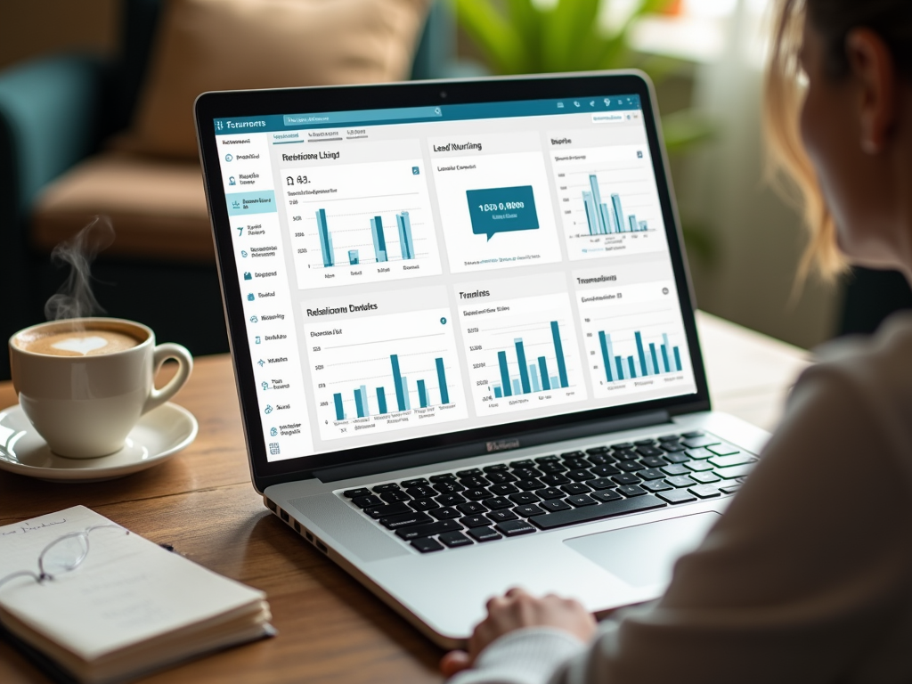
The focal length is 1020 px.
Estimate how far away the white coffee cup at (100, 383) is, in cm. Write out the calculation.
Edges: (10, 365), (193, 365)
Actual size ~ 16.0 cm
Apparent size = 193 - 10 = 183 px
Distance from the camera = focal length * actual size / apparent size = 1020 * 16.0 / 183 = 89.2 cm
